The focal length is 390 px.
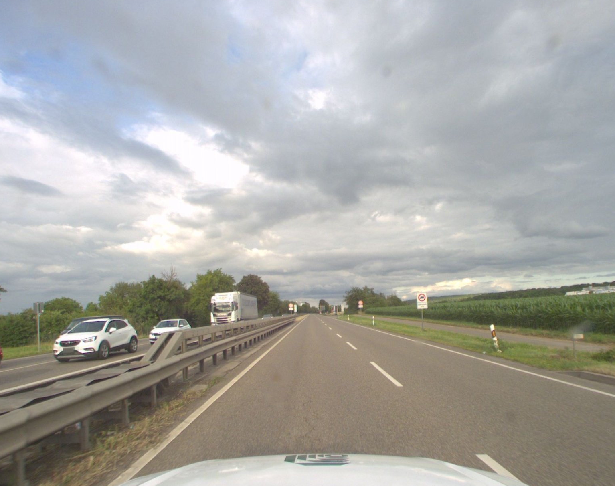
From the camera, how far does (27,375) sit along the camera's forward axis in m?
11.1

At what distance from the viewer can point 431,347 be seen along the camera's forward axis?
1552 centimetres

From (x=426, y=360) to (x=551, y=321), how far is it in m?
16.8

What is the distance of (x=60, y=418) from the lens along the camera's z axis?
11.6ft

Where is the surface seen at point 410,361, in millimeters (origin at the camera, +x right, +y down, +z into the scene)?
(3096, 3493, 11222)

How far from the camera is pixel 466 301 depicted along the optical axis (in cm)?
4572

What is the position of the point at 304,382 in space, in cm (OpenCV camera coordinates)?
(-6, 290, 785)

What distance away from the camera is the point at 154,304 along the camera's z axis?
45.3 m

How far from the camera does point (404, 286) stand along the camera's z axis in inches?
1170

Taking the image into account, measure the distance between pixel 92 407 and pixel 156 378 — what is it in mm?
1803

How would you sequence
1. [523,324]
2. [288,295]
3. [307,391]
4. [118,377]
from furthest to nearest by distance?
[288,295] > [523,324] > [307,391] > [118,377]

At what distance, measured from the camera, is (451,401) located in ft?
19.9

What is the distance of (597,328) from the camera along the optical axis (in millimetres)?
19906

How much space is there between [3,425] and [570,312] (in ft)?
85.5

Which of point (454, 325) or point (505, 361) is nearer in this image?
point (505, 361)

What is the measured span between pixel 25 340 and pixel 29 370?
2099 inches

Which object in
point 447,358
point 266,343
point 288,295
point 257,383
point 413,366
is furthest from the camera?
point 288,295

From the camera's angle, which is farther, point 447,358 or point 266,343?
point 266,343

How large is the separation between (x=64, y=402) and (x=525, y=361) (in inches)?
442

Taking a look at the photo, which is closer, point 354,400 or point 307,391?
point 354,400

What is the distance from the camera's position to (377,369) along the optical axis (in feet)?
30.9

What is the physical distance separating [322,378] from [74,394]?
5.62 m

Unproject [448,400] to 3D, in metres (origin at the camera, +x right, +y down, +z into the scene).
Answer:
(2.36, 2.59, 6.16)
